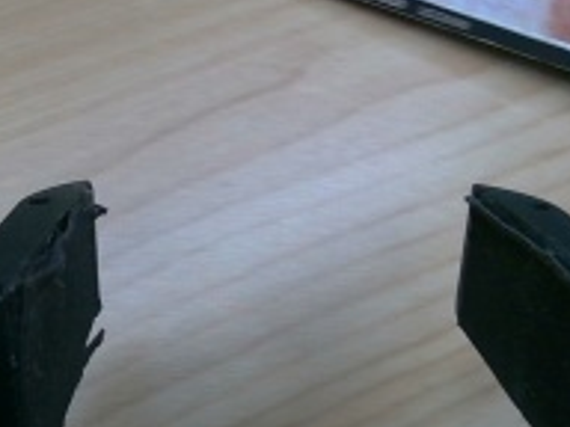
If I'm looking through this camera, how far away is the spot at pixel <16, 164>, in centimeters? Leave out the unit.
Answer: 13.3
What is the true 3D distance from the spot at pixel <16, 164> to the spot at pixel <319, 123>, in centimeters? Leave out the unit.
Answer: 6.9
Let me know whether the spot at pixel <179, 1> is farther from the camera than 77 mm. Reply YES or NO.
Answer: YES
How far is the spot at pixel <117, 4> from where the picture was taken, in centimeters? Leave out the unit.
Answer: 15.8
